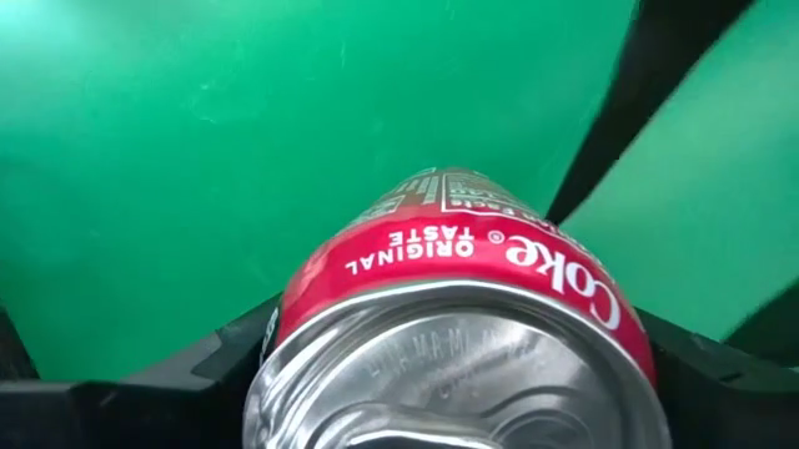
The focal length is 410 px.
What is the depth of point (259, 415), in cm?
6.2
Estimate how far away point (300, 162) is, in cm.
22.0
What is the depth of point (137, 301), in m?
0.203
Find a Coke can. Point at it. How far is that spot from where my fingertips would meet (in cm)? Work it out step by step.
Where the fingertips would meet: at (440, 298), depth ~ 11.0 cm
Coke can: at (456, 326), depth ~ 5.8 cm
Ahead = object depth - fingertip depth = 5.8 - 11.0 = -5.2 cm
Right of the fingertips ~ -0.2 cm
Down from the fingertips ~ -0.5 cm
Straight-line distance = sqrt(ahead**2 + right**2 + down**2) = sqrt((-5.2)**2 + (-0.2)**2 + (-0.5)**2) = 5.2 cm
